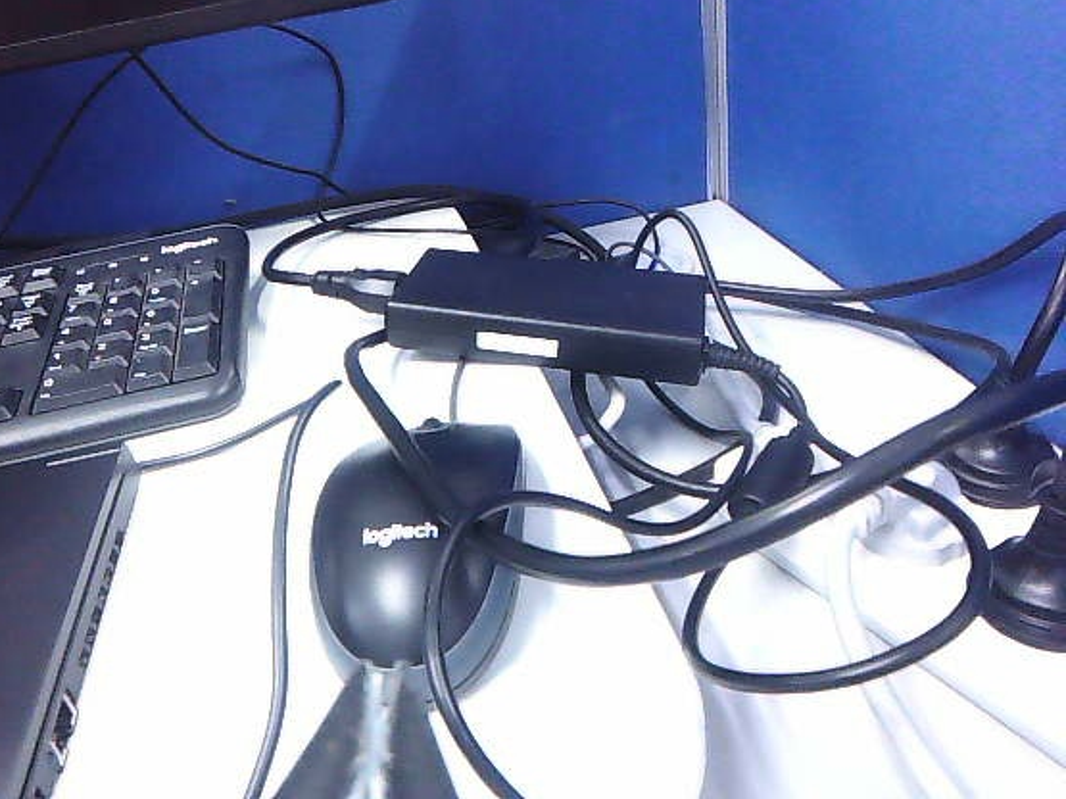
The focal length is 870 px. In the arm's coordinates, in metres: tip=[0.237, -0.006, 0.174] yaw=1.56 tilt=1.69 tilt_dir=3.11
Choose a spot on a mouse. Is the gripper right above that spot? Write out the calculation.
Mouse: pixel (411, 538)
Where the gripper would land: below the picture
Offset right in the picture ≈ -0.019 m
Offset up in the picture ≈ 0.115 m
Picture right, in the arm's axes = (cos(yaw), sin(yaw)) = (cos(1.56), sin(1.56)) = (0.011, 1.000)
Picture up, in the arm's axes = (-sin(yaw), cos(yaw)) = (-1.000, 0.011)
Move = offset right * picture right + offset up * picture up = -0.019 * (0.011, 1.000) + 0.115 * (-1.000, 0.011) = (-0.115, -0.018) m
New position = tip + move = (0.237, -0.006) + (-0.115, -0.018) = (0.122, -0.024) m
Distance to move = sqrt((-0.115)^2 + (-0.018)^2) = 0.116 m
Lined up (within 0.02 m)? 0.116 >= 0.02, so no
